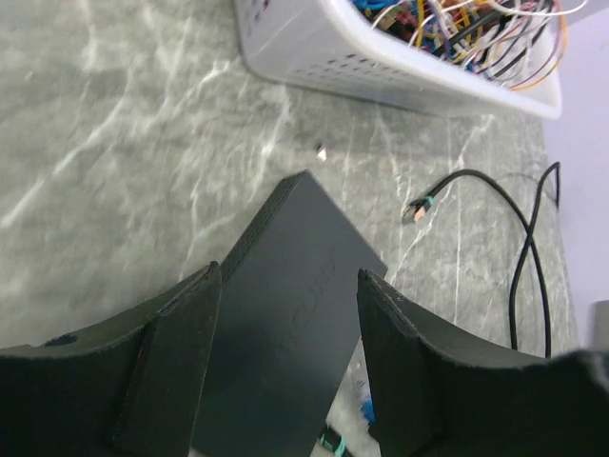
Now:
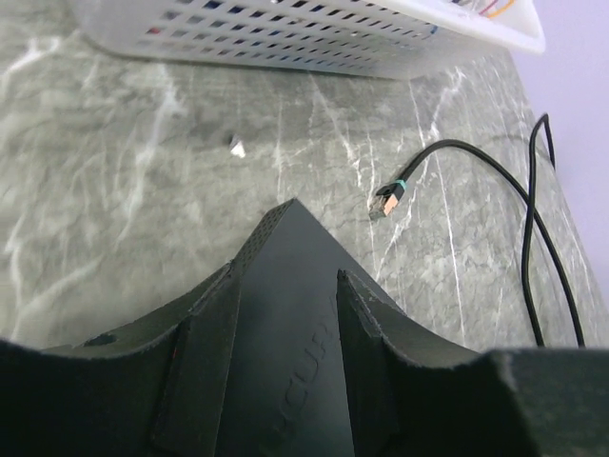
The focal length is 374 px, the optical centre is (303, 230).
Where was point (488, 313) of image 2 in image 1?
[477, 316]
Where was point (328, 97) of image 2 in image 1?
[386, 123]
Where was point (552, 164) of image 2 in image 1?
[556, 206]
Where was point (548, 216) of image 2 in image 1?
[543, 250]
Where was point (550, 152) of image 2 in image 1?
[556, 195]
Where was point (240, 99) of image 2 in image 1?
[327, 117]
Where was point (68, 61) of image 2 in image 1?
[232, 78]
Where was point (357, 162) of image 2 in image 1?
[399, 177]
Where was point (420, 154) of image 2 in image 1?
[446, 178]
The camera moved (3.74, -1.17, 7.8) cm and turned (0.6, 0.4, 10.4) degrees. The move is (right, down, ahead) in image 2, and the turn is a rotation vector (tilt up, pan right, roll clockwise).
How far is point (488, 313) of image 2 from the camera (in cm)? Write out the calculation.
In image 1: (477, 316)
Lens distortion: small
Without the rotation = (477, 316) rotated by (-0.6, -0.4, -10.4) degrees = (487, 287)
Shift in y = 287 - 313 = -26 px
Pixels from centre = 287 - 230 = 57 px
Depth = (focal length × move down - pixels from centre × move ahead) / shift = (374 × (-1.17) - 57 × 7.8) / (-26) = (-437.58 - 444.6) / (-26) = -882.18 / (-26) = 33.9 cm
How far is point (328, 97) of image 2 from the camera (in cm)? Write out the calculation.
In image 1: (386, 123)
Lens distortion: small
Without the rotation = (386, 123) rotated by (-0.6, -0.4, -10.4) degrees = (363, 114)
Shift in x = 363 - 328 = 35 px
Pixels from centre = 363 - 303 = 60 px
Depth = (focal length × move right - pixels from centre × move ahead) / shift = (374 × 3.74 - 60 × 7.8) / 35 = (1398.76 - 468) / 35 = 930.76 / 35 = 26.6 cm
